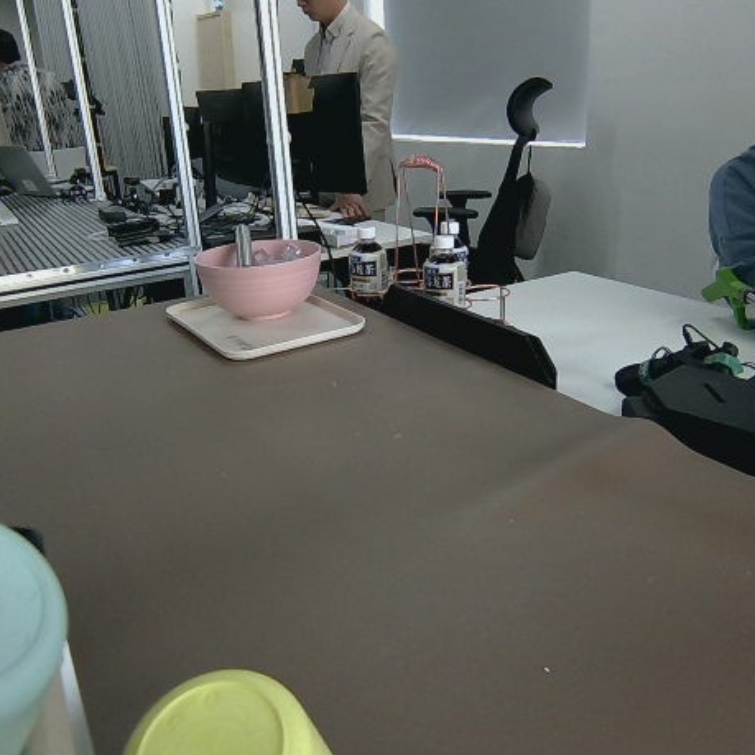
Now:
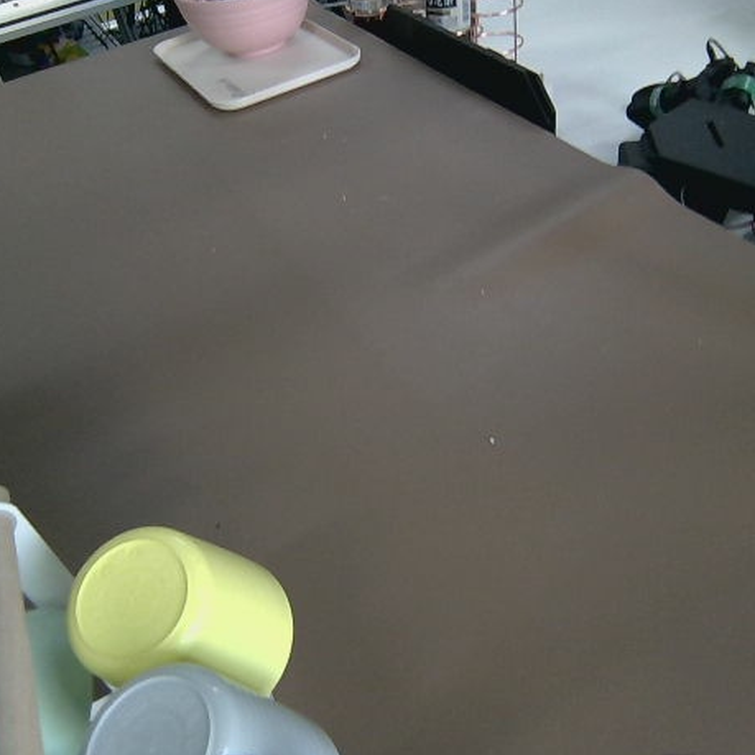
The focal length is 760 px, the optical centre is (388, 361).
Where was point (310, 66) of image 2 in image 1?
[317, 329]
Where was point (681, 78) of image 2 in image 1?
[667, 351]
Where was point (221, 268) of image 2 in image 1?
[231, 491]
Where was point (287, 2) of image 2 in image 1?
[298, 275]
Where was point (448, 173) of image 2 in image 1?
[459, 417]
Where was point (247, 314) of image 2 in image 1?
[260, 534]
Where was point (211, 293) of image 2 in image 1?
[220, 513]
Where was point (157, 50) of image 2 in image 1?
[169, 310]
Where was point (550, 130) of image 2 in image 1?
[551, 387]
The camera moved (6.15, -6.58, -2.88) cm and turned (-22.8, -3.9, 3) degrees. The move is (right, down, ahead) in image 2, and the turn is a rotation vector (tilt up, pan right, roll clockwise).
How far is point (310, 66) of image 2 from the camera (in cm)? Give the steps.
In image 1: (317, 329)
Lens distortion: small
With the camera's turn undone = (317, 329) rotated by (22.8, 3.9, -3) degrees = (355, 7)
Shift in y = 7 - 66 = -59 px
Pixels from centre = 7 - 361 = -354 px
Depth = (focal length * move down - pixels from centre * move ahead) / shift = (760 * (-6.58) - (-354) * (-2.88)) / (-59) = (-5000.8 - 1019.52) / (-59) = -6020.32 / (-59) = 102.0 cm
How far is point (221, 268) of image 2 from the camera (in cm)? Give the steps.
In image 1: (231, 491)
Lens distortion: small
With the camera's turn undone = (231, 491) rotated by (22.8, 3.9, -3) degrees = (283, 191)
Shift in y = 191 - 268 = -77 px
Pixels from centre = 191 - 361 = -170 px
Depth = (focal length * move down - pixels from centre * move ahead) / shift = (760 * (-6.58) - (-170) * (-2.88)) / (-77) = (-5000.8 - 489.6) / (-77) = -5490.4 / (-77) = 71.3 cm
